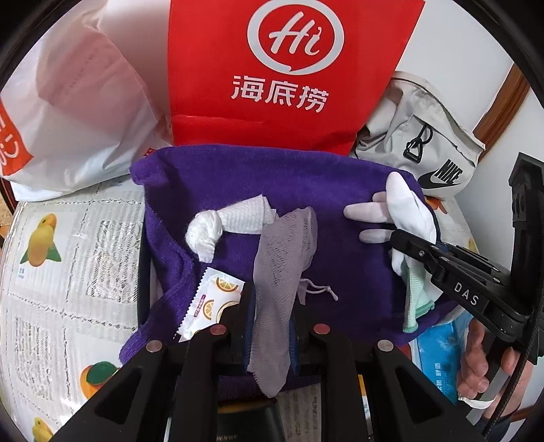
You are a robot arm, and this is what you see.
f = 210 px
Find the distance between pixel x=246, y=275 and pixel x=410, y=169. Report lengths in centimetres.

28.3 centimetres

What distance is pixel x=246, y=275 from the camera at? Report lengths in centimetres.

16.6 centimetres or so.

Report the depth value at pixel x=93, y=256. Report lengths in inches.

Somewhere near 5.6 inches.

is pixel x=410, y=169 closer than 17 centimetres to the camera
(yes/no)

no

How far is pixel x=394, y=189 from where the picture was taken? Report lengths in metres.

0.160 metres from the camera.

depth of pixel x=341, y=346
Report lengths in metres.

Depth: 0.065 metres.

